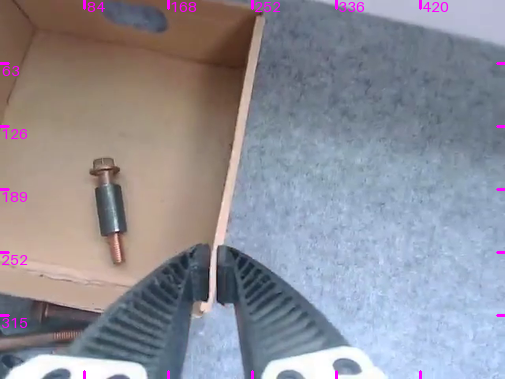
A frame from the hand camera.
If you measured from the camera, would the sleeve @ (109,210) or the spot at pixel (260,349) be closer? Weighing the sleeve @ (109,210) against the spot at pixel (260,349) for camera distance, the nearer is the spot at pixel (260,349).
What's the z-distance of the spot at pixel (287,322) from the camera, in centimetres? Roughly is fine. Measured from the camera, the spot at pixel (287,322) is 9 centimetres away.
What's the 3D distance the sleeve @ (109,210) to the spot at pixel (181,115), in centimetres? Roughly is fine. The sleeve @ (109,210) and the spot at pixel (181,115) are 9 centimetres apart.
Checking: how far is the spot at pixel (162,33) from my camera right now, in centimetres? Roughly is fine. The camera sees the spot at pixel (162,33) at a depth of 27 centimetres.
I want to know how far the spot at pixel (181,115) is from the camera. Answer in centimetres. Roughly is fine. The camera is separated from the spot at pixel (181,115) by 28 centimetres.
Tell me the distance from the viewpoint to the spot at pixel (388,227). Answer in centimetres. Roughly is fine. The spot at pixel (388,227) sits 28 centimetres from the camera.
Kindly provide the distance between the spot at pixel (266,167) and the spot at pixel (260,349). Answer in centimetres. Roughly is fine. The distance separating the spot at pixel (266,167) and the spot at pixel (260,349) is roughly 20 centimetres.
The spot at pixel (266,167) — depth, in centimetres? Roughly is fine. From the viewpoint of this photo, the spot at pixel (266,167) is 28 centimetres away.
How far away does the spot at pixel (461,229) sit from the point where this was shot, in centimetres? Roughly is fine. Relative to the camera, the spot at pixel (461,229) sits at a depth of 28 centimetres.
